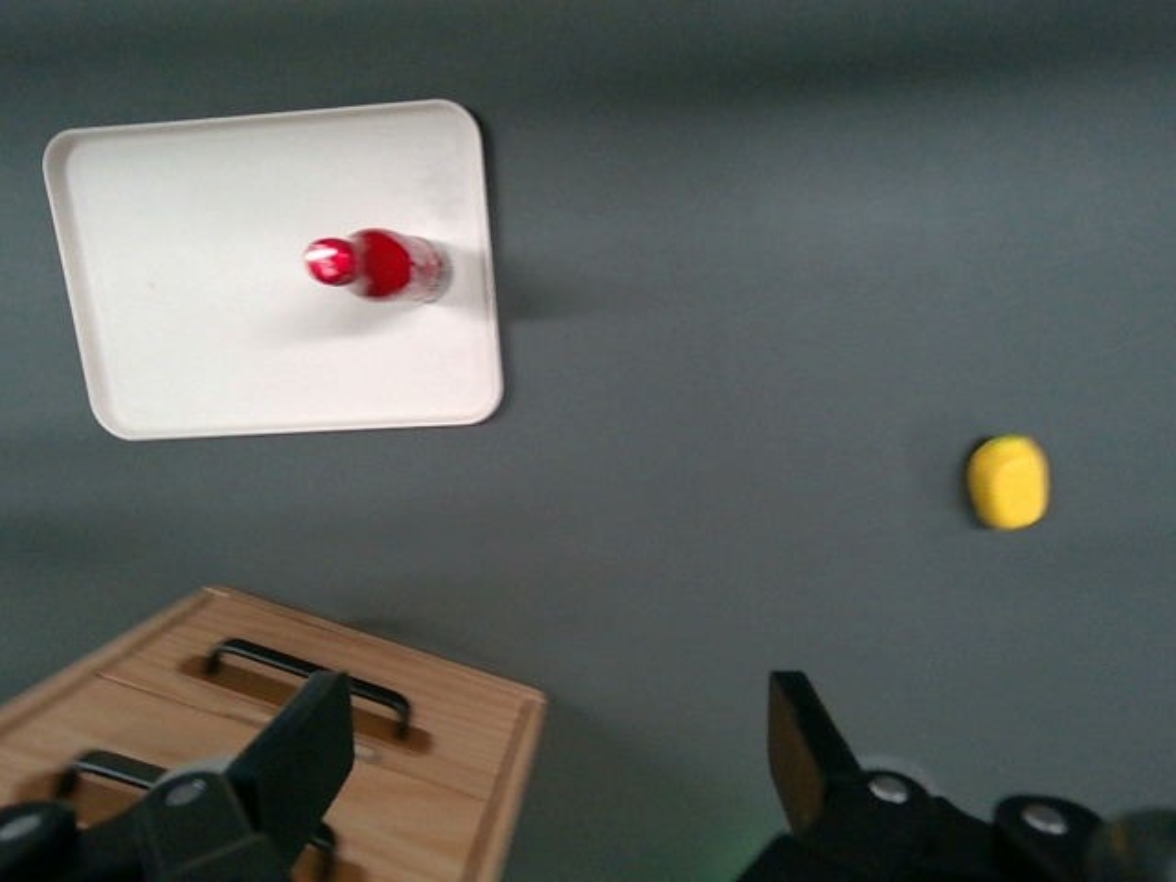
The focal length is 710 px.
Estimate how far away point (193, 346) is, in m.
0.626
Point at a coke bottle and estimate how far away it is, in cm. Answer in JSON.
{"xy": [377, 265], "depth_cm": 45.9}
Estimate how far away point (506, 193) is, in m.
0.583
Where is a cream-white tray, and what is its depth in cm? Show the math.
Location: (203, 350)
Endpoints: (68, 294), (491, 259)
Size in the image = sqrt((491 - 68)^2 + (294 - 259)^2) = 424 px
Physical size: about 38.2 cm
Distance = focal length * physical size / size in the image = 710 * 38.2 / 424 = 64.0 cm
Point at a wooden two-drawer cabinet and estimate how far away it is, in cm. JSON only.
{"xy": [429, 800], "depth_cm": 49.2}
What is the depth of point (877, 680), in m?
0.652
